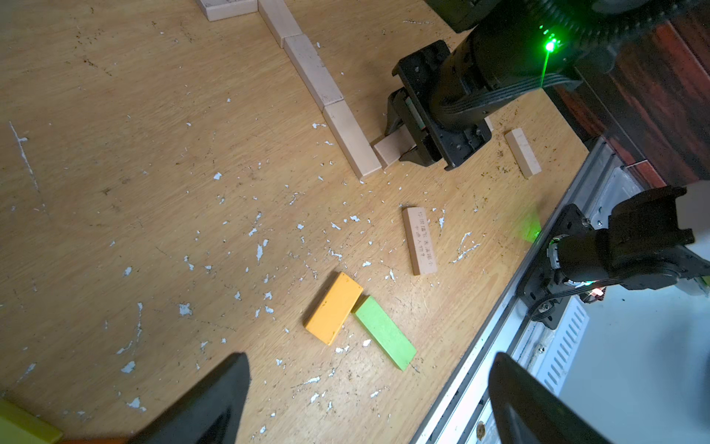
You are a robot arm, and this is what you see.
What's the camera's distance to the spot at pixel column 357, row 320?
[A] 13 cm
[B] 26 cm
B
10 cm: is the spot at pixel column 249, row 56 farther than that from the camera?
[A] Yes
[B] No
A
How much distance separates the camera from the spot at pixel column 447, row 258?
[A] 32 cm
[B] 8 cm
[C] 16 cm
[D] 4 cm
A
Determine whether the spot at pixel column 193, row 120 is located at a distance greater than 56 cm from the camera.
[A] Yes
[B] No
B
how far away is the spot at pixel column 249, row 56 from the spot at pixel column 240, row 93
[A] 2 cm
[B] 1 cm
[C] 10 cm
[D] 5 cm
D
Can you tell if the spot at pixel column 507, row 121 is more than 22 cm away from the camera?
[A] No
[B] Yes
B
Camera-to-spot at pixel column 310, row 376 range?
[A] 6 cm
[B] 23 cm
[C] 10 cm
[D] 15 cm
B
